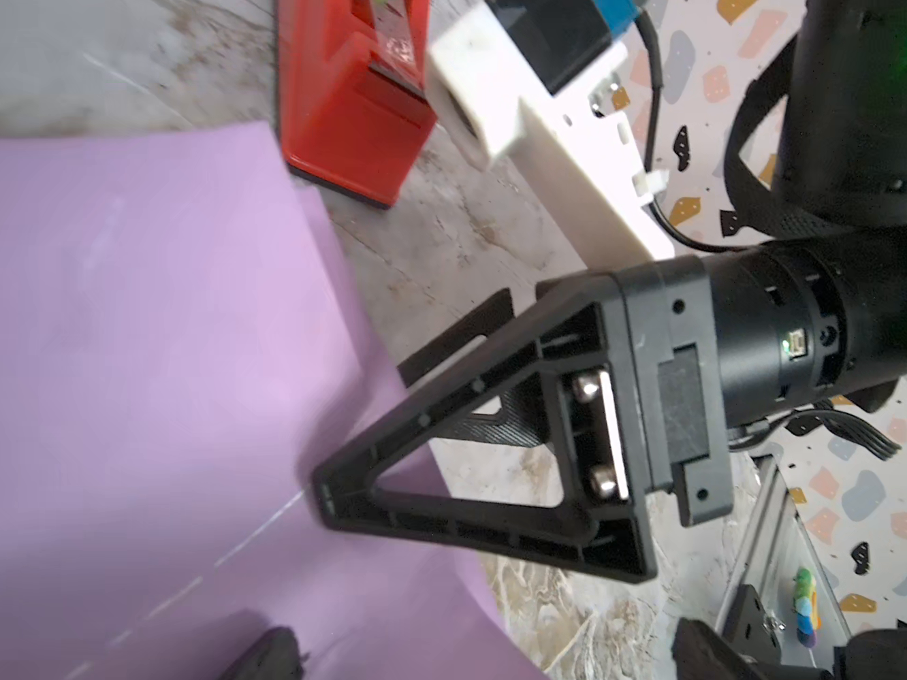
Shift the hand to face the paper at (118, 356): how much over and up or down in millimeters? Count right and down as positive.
(-68, -55)
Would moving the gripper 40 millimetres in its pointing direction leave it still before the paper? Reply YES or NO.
NO
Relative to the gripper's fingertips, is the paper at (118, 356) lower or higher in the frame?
higher
